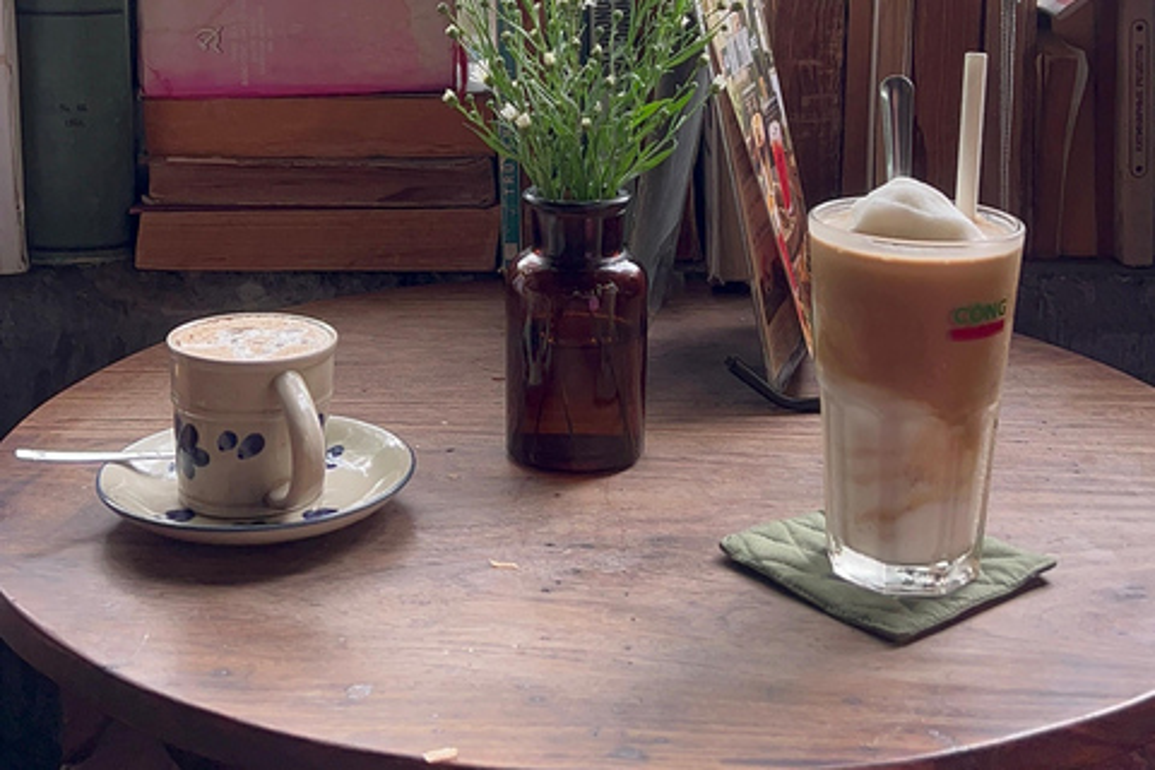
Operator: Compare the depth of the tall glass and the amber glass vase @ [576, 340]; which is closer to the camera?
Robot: tall glass
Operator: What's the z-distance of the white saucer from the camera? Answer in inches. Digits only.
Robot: 38.1
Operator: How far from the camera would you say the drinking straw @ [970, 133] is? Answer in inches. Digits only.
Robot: 35.1
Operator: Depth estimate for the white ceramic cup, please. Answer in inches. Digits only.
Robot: 37.0
